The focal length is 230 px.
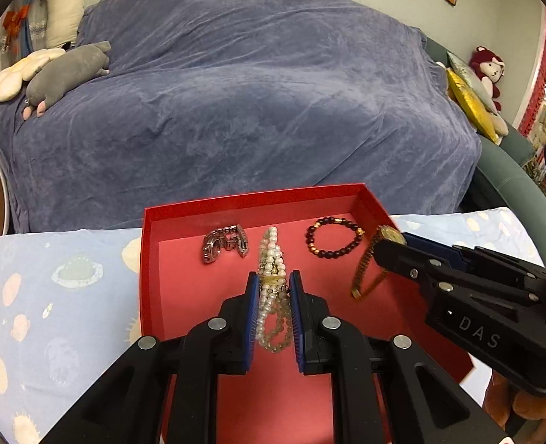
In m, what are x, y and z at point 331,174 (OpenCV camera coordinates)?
(0.187, -0.154, 0.718)

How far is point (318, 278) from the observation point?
0.731 ft

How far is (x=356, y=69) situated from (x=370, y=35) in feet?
1.069

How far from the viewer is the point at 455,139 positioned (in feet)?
2.433

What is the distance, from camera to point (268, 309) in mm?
115

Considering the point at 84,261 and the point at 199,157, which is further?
the point at 199,157

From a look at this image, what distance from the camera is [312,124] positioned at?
62.4 centimetres

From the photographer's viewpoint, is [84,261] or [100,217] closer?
[84,261]

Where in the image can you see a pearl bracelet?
(271, 255)

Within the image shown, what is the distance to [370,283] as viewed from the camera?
223mm

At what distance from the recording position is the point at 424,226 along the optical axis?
0.942 feet

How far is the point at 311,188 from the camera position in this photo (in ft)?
0.779

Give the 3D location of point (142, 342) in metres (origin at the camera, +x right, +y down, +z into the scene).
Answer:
(-0.045, 0.041, 0.062)

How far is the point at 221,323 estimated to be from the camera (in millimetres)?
77

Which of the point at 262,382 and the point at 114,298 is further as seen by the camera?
the point at 114,298

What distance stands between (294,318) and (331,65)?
105.3cm

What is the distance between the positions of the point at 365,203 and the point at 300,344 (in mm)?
218

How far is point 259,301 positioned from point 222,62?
92.0cm
